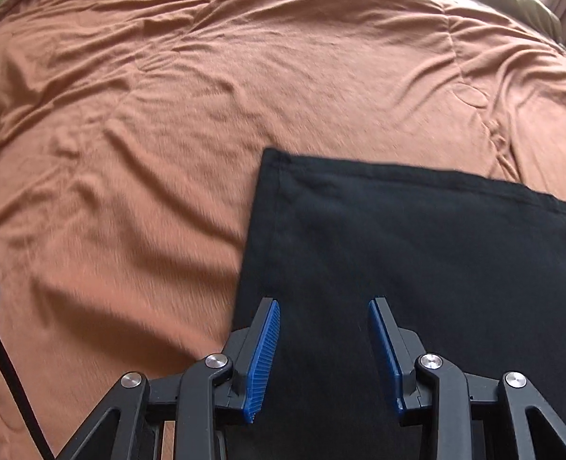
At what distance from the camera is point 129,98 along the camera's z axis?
0.25 m

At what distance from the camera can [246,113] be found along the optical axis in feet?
0.77

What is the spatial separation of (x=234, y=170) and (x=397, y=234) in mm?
118

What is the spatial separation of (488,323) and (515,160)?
0.19 m

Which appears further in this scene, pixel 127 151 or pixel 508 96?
pixel 508 96

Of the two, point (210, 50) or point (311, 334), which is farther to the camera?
point (210, 50)

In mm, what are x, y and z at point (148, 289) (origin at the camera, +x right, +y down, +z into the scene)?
(-79, 34, 155)

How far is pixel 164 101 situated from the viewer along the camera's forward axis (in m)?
0.24

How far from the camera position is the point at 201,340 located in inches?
5.54

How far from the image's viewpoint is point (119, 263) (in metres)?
0.16

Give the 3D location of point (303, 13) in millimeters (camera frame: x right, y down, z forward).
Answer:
(19, -304, 328)

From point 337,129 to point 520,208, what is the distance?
0.17m

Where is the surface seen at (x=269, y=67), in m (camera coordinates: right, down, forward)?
(-0.018, -0.169, 0.272)

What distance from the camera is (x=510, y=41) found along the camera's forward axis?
339mm

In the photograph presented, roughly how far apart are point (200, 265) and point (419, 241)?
0.14 meters

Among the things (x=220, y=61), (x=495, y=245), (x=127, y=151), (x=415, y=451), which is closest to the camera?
(x=415, y=451)

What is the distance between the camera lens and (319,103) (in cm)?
24.4

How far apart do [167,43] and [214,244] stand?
30.7 cm

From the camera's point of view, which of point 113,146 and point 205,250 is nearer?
point 205,250

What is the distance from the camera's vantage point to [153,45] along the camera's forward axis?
30.2cm

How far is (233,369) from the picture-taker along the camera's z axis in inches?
3.04

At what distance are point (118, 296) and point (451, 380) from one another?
16.6 centimetres

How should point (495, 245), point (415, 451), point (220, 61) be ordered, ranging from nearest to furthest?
point (415, 451)
point (495, 245)
point (220, 61)
